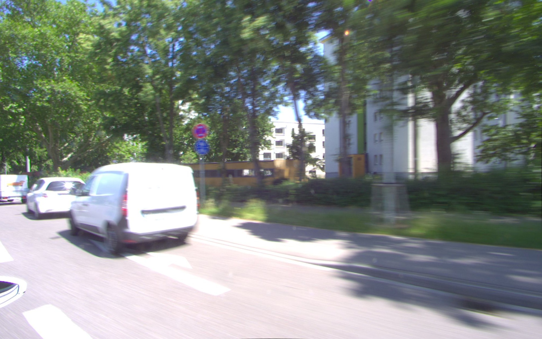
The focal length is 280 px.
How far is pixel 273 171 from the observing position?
17.8m

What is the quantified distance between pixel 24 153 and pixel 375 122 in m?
50.0

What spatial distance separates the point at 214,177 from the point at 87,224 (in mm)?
14206

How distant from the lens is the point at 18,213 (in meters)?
11.5

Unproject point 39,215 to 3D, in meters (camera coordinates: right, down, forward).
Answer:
(-8.47, 1.42, 10.11)

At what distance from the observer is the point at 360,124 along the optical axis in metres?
39.9

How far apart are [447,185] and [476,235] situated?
5102 millimetres

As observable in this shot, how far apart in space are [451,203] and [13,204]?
2147 centimetres

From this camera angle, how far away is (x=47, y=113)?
25.5 m

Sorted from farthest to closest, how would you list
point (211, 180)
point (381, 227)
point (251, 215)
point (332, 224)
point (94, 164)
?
point (94, 164)
point (211, 180)
point (251, 215)
point (332, 224)
point (381, 227)

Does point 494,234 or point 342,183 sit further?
point 342,183

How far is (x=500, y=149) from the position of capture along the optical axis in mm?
23369

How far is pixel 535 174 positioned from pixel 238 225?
30.4 ft

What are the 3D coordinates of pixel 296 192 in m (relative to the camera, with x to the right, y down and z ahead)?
(1.15, 0.77, 12.49)

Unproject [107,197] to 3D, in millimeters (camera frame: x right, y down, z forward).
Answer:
(-3285, 435, 5573)

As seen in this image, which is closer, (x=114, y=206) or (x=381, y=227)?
(x=114, y=206)

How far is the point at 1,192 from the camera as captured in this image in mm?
15918

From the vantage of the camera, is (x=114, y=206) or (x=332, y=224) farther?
(x=332, y=224)

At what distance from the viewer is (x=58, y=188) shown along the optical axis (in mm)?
10660

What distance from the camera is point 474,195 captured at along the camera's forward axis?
9282mm

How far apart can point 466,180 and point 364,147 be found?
3183cm

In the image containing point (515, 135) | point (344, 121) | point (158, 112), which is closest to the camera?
point (344, 121)

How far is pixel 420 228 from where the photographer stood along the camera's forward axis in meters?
6.45
